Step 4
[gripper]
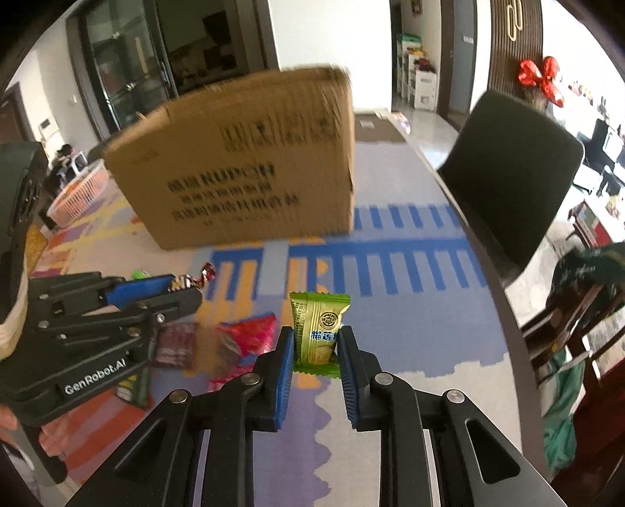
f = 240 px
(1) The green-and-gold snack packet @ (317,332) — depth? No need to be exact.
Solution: Estimated at 113mm.
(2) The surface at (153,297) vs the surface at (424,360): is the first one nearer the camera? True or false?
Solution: True
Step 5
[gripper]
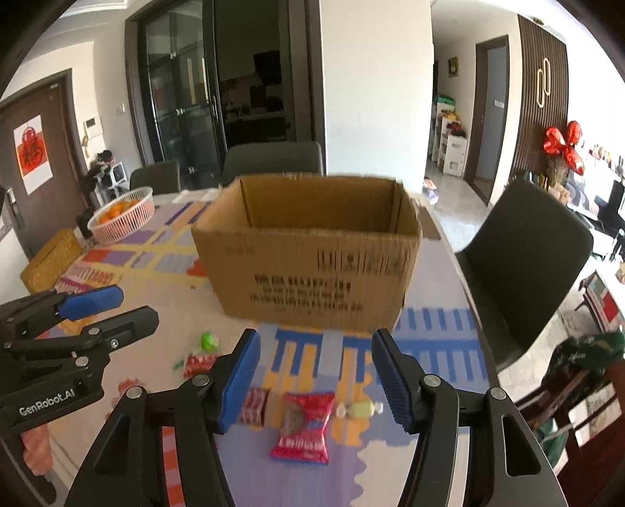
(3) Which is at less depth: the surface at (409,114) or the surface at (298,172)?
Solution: The surface at (298,172) is nearer the lens.
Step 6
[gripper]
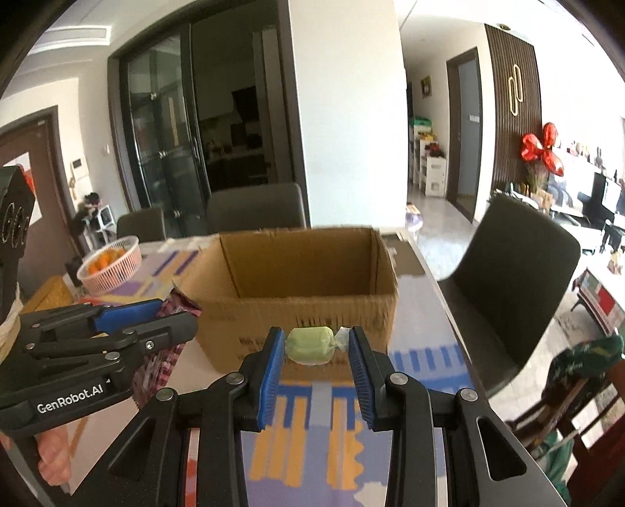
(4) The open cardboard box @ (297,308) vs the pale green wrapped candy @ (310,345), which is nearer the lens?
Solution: Looks like the pale green wrapped candy.
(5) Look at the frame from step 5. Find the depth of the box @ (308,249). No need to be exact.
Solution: The depth is 216mm.
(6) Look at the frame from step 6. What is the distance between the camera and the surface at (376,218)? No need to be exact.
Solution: About 1431mm.
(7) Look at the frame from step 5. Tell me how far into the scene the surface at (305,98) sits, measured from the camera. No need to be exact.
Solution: The depth is 1210mm.
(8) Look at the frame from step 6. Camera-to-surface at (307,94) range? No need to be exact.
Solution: 1054mm.
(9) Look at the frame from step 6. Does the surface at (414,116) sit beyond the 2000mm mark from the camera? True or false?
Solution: True
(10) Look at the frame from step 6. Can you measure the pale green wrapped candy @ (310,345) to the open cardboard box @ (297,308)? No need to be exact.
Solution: It's about 101mm.
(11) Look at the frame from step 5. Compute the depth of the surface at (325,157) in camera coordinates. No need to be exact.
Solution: It's roughly 1314mm from the lens.
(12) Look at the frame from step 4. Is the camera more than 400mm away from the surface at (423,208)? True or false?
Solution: False
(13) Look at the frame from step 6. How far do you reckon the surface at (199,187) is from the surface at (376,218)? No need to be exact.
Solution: They're about 1257mm apart.
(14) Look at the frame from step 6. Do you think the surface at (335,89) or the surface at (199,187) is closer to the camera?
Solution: The surface at (335,89) is closer.
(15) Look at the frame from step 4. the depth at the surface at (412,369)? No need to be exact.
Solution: About 158mm from the camera.
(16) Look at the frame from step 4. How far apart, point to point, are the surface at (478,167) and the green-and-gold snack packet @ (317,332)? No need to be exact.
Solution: Straight line: 669mm.
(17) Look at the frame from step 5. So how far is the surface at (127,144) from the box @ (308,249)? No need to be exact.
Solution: Roughly 2254mm.
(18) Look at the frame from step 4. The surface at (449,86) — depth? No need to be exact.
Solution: Around 2139mm.
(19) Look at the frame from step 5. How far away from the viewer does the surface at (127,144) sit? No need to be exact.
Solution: About 1379mm.
